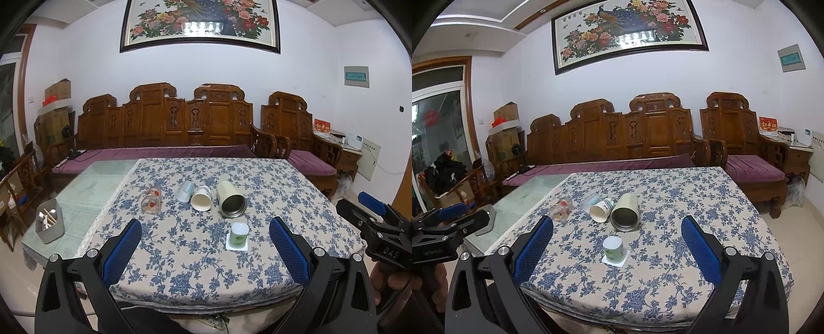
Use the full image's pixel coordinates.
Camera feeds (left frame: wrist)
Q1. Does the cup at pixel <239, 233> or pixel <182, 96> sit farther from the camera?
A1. Pixel <182, 96>.

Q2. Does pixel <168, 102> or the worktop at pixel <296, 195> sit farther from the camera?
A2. Pixel <168, 102>.

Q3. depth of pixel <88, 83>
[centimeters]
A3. 131.9 centimeters.

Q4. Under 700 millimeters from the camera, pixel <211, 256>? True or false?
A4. True.

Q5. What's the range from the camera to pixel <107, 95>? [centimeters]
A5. 140.7 centimeters.

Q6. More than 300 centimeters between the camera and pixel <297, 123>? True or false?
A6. False.

